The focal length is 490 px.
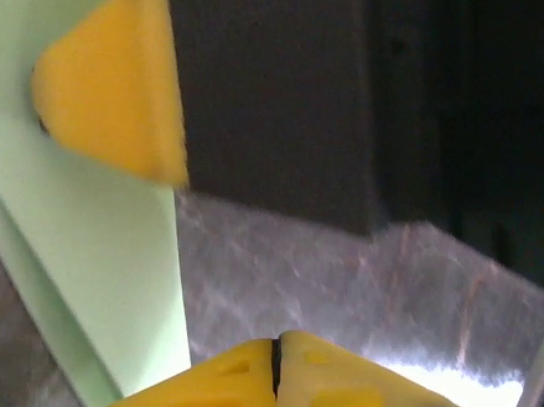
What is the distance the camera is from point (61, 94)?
8.8cm

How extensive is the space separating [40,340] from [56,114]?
4.7 centimetres

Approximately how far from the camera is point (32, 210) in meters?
0.101

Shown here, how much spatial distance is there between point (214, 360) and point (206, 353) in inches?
1.96

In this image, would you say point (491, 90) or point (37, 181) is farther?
point (37, 181)

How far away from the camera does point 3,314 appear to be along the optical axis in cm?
9.8

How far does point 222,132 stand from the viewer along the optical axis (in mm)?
77

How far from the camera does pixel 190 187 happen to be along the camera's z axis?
0.259 feet

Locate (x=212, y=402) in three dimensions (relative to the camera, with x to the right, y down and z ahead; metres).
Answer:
(-0.009, 0.030, 0.074)

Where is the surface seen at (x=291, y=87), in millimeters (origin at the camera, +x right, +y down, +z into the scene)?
(3, -18, 75)

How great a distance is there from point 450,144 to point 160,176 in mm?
50

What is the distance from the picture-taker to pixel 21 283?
0.328ft

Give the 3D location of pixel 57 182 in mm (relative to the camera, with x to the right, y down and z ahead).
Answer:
(-46, -5, 104)

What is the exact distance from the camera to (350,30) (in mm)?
73

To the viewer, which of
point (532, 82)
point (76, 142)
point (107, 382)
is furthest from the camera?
point (107, 382)

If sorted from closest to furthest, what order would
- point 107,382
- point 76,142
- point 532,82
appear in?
point 532,82
point 76,142
point 107,382

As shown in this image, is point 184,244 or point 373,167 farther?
point 184,244

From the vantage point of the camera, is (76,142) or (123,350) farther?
(123,350)

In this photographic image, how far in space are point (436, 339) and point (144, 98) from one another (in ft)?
0.576

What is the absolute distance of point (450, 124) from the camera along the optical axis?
8.4 centimetres

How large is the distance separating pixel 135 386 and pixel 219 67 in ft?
0.264

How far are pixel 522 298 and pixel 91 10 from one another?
0.847 ft

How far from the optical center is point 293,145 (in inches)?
3.06
